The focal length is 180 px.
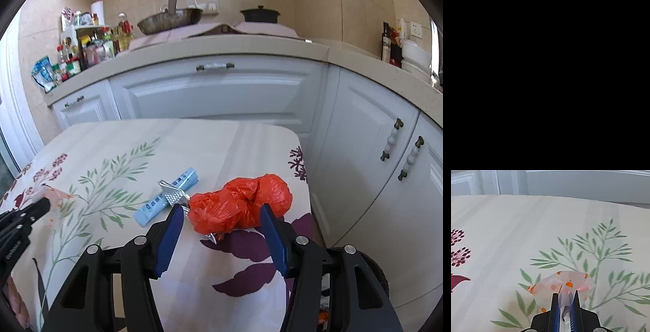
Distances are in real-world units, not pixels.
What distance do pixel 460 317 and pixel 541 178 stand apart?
490 millimetres

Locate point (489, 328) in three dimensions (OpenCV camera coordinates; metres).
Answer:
(-0.059, 0.073, 0.152)

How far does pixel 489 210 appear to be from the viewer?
1.150 ft

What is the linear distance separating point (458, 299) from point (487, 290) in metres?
0.038

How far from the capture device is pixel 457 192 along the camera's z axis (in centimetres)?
53.6

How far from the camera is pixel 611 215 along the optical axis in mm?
312

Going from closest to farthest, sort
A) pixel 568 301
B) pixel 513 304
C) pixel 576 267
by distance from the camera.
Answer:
1. pixel 568 301
2. pixel 513 304
3. pixel 576 267

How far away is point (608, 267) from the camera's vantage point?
20.8 centimetres

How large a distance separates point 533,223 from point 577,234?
0.078 metres

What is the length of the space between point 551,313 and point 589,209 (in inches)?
10.73

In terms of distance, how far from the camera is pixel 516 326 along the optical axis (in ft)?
0.506

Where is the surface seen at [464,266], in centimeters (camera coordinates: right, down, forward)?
(-11.7, 2.0, 22.1)

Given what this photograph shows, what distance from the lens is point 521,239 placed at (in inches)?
10.31

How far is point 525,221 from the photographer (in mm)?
304

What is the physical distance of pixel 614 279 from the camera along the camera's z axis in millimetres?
193

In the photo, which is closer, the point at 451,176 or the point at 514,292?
the point at 514,292

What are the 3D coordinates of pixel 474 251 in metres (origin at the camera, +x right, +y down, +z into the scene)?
(-0.112, 0.000, 0.247)

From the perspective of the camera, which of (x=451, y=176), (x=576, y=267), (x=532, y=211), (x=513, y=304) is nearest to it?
(x=513, y=304)

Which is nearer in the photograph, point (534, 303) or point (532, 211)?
point (534, 303)

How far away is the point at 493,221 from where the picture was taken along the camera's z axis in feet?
1.019

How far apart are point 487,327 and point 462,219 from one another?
0.251 m

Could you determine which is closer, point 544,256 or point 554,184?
point 544,256

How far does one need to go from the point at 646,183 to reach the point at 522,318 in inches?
24.24
